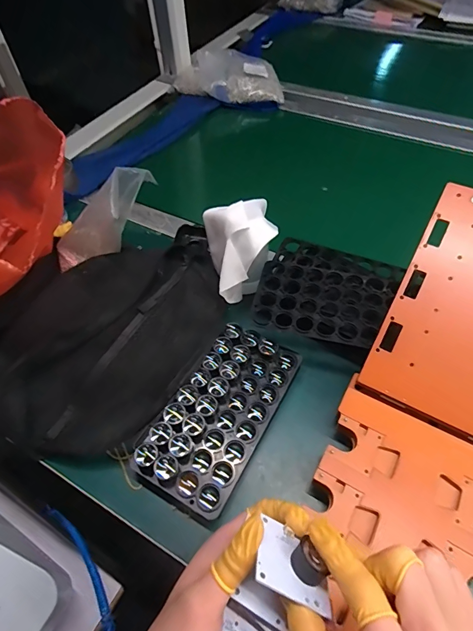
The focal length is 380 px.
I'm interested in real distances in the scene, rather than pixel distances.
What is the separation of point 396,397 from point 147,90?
868 millimetres

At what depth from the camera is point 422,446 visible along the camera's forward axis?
1.176 feet

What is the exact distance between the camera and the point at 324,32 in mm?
1127

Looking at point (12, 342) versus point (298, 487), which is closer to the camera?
point (298, 487)

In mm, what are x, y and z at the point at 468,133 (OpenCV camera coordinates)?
(463, -363, 754)

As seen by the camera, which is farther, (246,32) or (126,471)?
(246,32)

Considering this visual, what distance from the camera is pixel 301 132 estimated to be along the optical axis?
0.907 metres

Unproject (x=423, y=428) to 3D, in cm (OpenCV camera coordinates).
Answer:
(18.2, 11.0, 36.7)

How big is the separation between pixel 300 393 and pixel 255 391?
0.057m

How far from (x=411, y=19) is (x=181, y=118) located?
0.765 meters

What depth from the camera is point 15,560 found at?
0.415m

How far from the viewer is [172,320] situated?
45.5 centimetres

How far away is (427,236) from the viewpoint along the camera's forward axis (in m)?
0.395

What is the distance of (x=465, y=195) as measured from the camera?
0.393 metres

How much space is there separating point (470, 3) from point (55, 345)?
4.530ft

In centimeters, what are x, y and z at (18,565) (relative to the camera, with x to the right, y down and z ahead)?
(-24.0, 27.5, 41.5)

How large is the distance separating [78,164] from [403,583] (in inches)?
30.26

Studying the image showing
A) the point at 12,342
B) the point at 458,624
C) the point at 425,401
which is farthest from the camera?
the point at 12,342

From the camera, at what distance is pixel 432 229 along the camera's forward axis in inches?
15.55

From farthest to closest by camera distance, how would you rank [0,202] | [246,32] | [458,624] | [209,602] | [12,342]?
[246,32]
[0,202]
[12,342]
[209,602]
[458,624]

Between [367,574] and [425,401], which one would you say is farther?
[425,401]

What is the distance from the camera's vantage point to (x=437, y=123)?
0.789 meters

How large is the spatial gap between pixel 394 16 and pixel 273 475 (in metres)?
1.292
